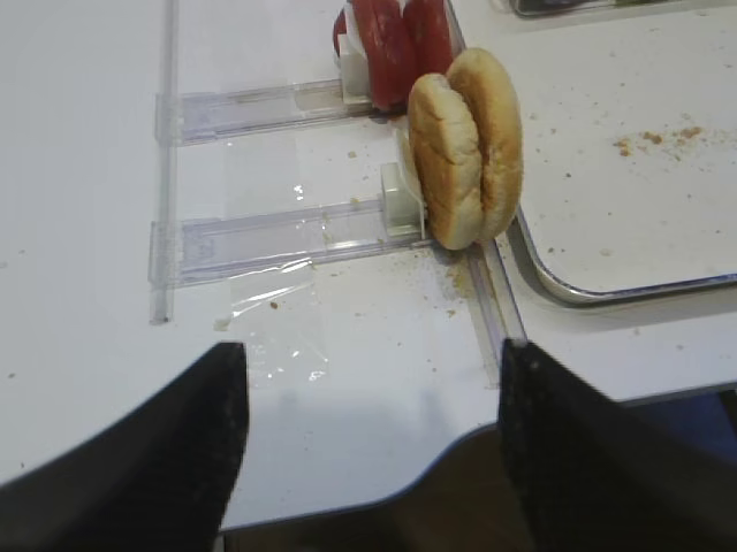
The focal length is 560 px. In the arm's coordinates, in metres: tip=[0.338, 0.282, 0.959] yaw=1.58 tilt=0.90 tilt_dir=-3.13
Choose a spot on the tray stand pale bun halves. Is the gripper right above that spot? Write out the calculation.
Tray stand pale bun halves: at (461, 143)
Spot straight below the gripper: (370, 485)
Offset right in the picture ~ 0.039 m
Offset up in the picture ~ 0.124 m
Picture right, in the arm's axes = (cos(yaw), sin(yaw)) = (cos(1.58), sin(1.58)) = (-0.009, 1.000)
Picture up, in the arm's axes = (-sin(yaw), cos(yaw)) = (-1.000, -0.009)
Move = offset right * picture right + offset up * picture up = 0.039 * (-0.009, 1.000) + 0.124 * (-1.000, -0.009) = (-0.124, 0.038) m
Target = tip + move = (0.338, 0.282) + (-0.124, 0.038) = (0.214, 0.320) m
Distance to move = sqrt((-0.124)**2 + 0.038**2) = 0.130 m
Lined up (within 0.02 m)? 0.130 >= 0.02, so no
